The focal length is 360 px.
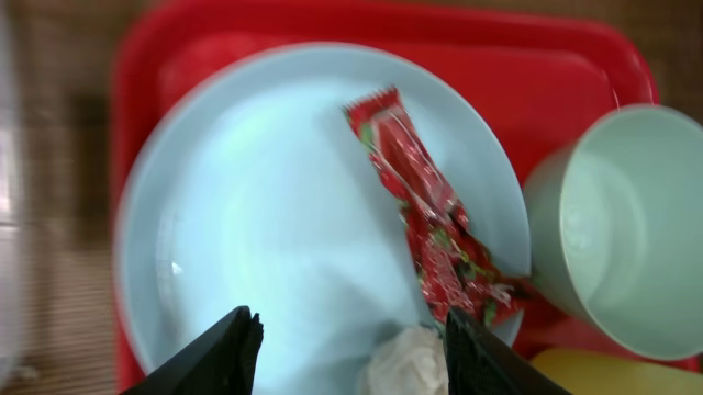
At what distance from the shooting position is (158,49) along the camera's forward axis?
0.161 metres

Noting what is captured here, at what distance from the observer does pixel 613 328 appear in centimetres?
17.5

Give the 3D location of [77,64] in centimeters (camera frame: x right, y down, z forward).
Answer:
(-12.4, -6.1, 15.9)

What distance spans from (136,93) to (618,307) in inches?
10.37

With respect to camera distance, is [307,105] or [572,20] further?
[572,20]

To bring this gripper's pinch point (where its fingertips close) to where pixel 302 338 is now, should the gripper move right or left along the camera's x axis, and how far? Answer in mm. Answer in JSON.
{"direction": "left", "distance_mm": 22}

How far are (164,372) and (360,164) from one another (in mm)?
133

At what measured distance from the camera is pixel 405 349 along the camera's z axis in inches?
6.78

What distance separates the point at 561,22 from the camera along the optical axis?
0.210 meters

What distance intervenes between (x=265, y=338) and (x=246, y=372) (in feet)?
0.260

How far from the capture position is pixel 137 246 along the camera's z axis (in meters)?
0.143

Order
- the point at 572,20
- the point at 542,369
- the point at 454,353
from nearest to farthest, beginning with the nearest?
the point at 454,353
the point at 542,369
the point at 572,20

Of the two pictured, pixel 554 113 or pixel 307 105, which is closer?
pixel 307 105

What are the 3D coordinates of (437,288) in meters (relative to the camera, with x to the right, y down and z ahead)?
(0.043, 0.045, 0.178)

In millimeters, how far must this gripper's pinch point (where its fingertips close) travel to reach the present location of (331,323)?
79

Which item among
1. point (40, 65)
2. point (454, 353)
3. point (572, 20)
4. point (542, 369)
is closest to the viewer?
point (454, 353)

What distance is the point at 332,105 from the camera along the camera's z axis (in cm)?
17.6

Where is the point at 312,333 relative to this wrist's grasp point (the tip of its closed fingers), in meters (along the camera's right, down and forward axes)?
(-0.018, 0.029, 0.072)

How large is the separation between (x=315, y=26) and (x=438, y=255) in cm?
13.1

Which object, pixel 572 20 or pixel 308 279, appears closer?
pixel 308 279

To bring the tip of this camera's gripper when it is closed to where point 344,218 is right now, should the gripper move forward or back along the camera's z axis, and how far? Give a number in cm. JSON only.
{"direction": "forward", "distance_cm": 8.0}

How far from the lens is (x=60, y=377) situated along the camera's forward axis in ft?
0.484

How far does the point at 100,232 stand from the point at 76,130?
0.153 ft

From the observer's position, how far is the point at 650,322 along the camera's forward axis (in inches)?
6.96

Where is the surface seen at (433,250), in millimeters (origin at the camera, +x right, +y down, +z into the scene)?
(40, 26, 176)

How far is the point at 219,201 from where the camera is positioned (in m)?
0.161

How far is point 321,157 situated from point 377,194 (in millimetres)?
34
